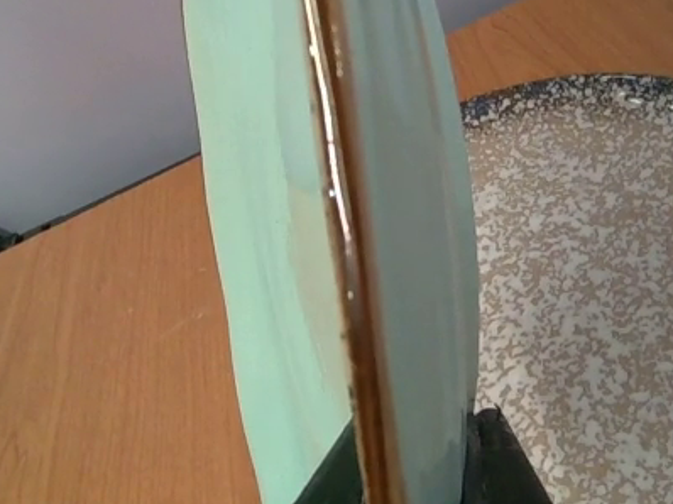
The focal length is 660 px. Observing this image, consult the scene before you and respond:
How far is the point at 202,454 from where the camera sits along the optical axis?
0.357 metres

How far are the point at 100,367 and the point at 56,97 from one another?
25.5cm

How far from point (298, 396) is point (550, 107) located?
0.274 meters

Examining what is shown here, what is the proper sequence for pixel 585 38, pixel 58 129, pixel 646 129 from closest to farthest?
pixel 646 129 → pixel 585 38 → pixel 58 129

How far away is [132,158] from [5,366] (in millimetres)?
214

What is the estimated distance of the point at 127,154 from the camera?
24.13 inches

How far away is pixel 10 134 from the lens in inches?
23.39

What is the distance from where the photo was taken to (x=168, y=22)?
1.722 feet

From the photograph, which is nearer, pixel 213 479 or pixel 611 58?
pixel 213 479

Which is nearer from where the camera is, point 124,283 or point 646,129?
point 646,129

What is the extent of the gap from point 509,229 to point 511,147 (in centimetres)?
6.0

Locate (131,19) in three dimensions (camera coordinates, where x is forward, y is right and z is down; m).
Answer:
(0.522, -0.158, -0.180)

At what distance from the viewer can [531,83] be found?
0.378m

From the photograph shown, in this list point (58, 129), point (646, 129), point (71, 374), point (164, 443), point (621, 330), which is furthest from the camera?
point (58, 129)

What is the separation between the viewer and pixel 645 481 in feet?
0.777

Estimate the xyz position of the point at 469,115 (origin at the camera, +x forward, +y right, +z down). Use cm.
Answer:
(39.0, 8.0, -8.2)

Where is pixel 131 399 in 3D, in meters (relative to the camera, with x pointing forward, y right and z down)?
(0.405, -0.118, 0.085)

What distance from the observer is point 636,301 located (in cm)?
28.0

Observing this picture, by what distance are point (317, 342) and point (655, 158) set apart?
9.69 inches

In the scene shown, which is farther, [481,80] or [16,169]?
[16,169]

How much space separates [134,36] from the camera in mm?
533

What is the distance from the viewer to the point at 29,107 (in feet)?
1.888

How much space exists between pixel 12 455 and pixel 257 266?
1.096 ft
